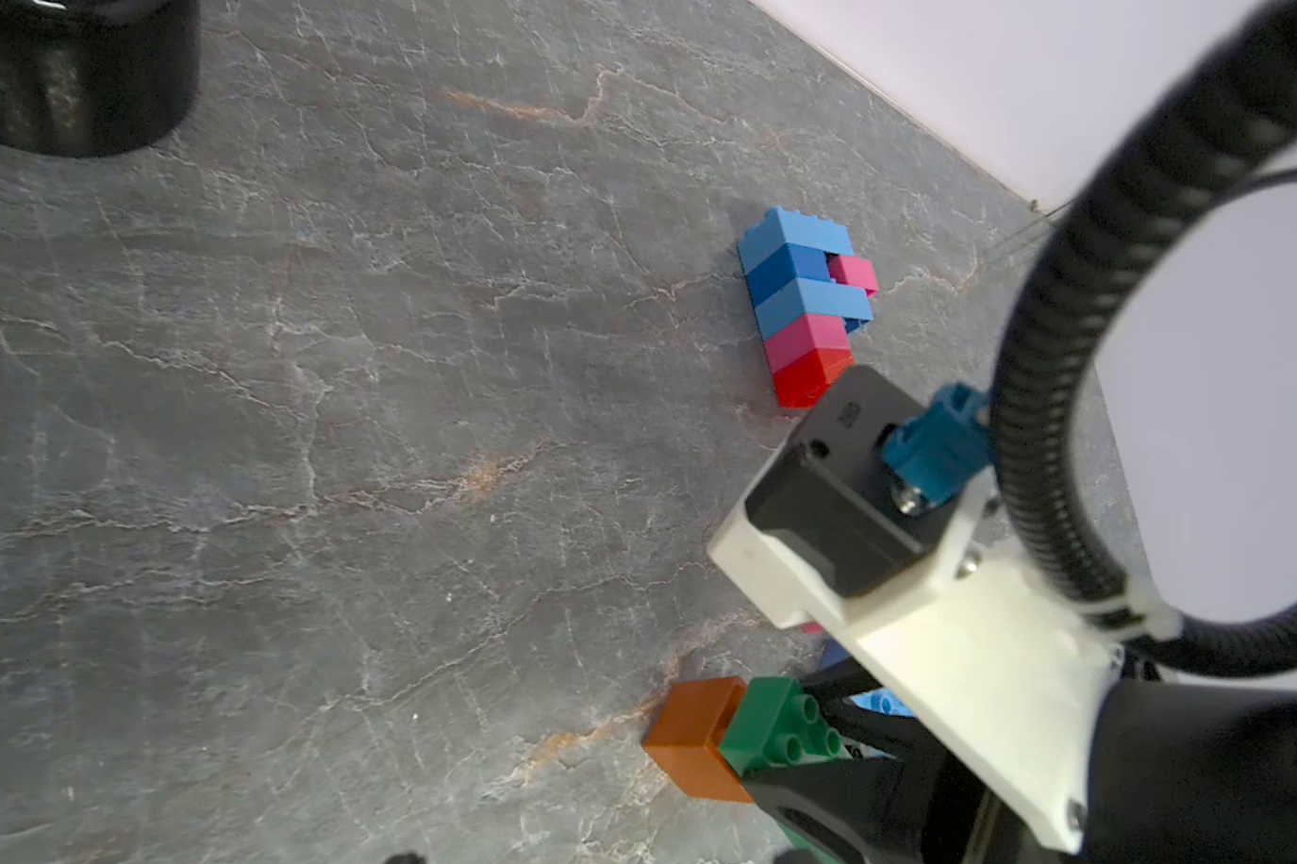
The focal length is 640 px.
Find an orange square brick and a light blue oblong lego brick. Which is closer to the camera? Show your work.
Orange square brick: at (685, 738), depth ~ 23.8 cm
Light blue oblong lego brick: at (804, 297), depth ~ 34.1 cm
Depths: 23.8 < 34.1
Answer: orange square brick
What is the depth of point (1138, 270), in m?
0.07
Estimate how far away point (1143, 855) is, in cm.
11.0
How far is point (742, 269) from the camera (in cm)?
37.1
